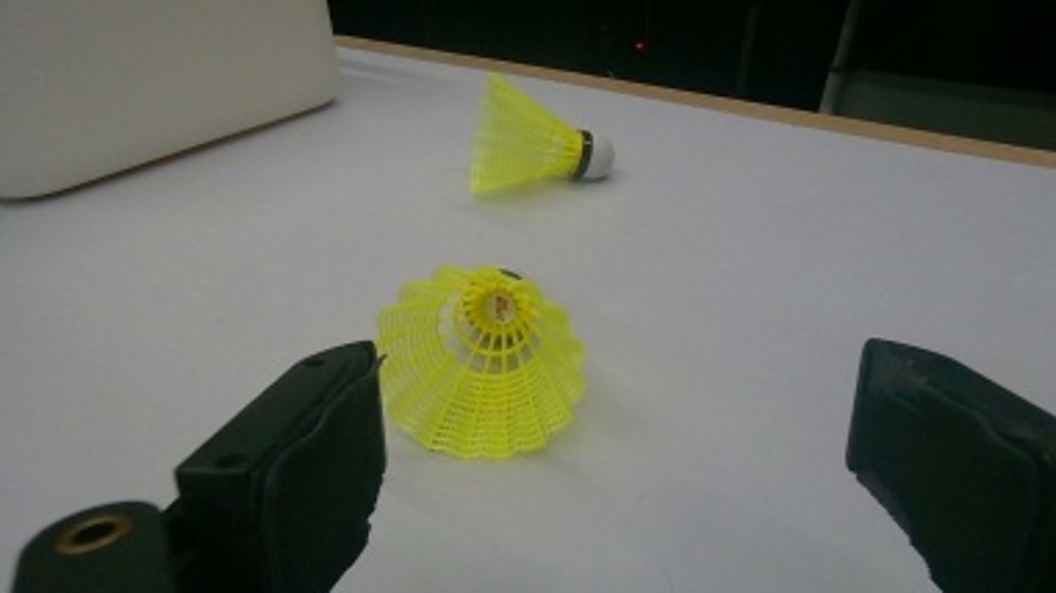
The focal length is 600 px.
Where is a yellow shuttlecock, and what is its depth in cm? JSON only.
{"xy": [480, 350], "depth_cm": 22.1}
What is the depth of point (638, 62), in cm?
188.0
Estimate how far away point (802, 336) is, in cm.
24.0
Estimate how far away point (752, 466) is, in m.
0.19
